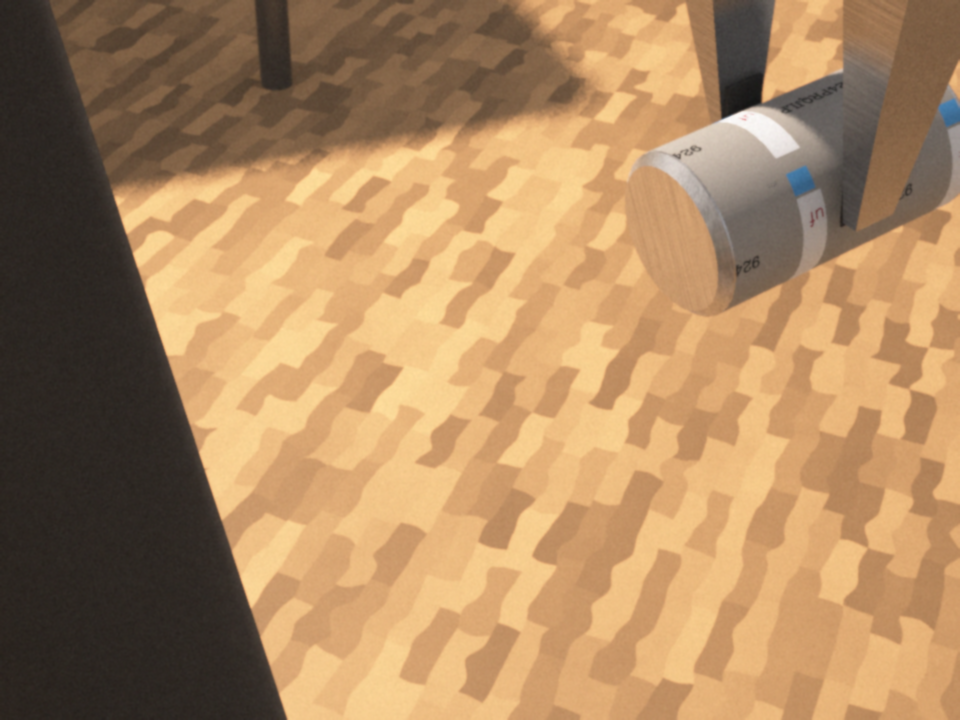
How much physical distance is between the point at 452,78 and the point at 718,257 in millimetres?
814

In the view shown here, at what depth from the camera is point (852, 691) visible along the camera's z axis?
0.771 m

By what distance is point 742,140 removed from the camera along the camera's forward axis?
0.529m

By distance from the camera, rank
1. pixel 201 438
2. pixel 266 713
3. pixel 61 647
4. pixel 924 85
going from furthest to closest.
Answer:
pixel 201 438
pixel 924 85
pixel 266 713
pixel 61 647

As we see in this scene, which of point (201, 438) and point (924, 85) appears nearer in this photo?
point (924, 85)

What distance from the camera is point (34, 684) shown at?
0.812ft

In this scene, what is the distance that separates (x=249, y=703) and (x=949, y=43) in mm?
316

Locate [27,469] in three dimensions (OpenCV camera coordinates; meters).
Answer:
(-0.066, 0.016, 0.213)

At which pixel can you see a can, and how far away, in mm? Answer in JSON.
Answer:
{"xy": [767, 197], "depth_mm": 520}

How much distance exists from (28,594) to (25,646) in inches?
0.51

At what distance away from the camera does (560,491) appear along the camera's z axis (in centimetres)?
88.5

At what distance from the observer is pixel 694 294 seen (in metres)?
0.543

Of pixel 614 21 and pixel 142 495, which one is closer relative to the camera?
pixel 142 495

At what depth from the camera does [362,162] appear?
118.0cm

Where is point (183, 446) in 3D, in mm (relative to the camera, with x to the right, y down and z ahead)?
(-51, 15, 249)

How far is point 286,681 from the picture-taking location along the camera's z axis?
76.7 centimetres

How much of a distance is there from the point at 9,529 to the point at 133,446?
0.074ft

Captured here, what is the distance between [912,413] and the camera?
950mm
